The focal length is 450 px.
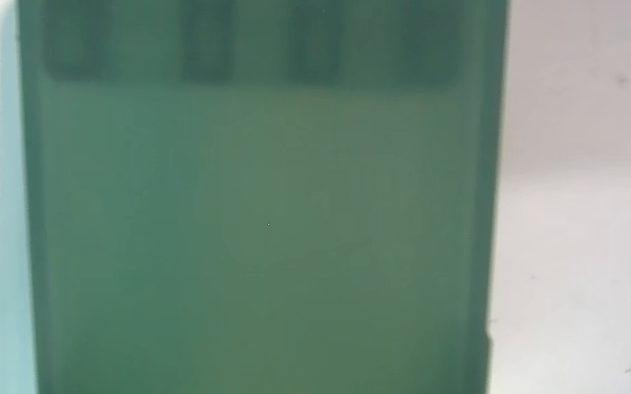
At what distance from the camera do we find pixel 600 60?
0.565ft

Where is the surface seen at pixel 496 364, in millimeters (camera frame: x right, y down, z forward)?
(62, 56, 177)

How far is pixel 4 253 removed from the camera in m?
0.158

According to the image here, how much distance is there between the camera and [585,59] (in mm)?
172

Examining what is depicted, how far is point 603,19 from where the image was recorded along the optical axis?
0.563 ft

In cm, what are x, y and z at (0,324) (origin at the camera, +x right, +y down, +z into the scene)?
(-12.3, 4.7, 16.0)

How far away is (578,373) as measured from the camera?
0.179m

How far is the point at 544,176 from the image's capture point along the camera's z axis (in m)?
0.174

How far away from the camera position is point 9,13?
5.94 inches

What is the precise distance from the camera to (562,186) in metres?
0.174

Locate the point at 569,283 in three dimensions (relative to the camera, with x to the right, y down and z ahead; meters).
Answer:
(0.086, 0.028, 0.177)

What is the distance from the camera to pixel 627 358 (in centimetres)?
18.0

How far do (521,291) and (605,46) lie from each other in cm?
8.3
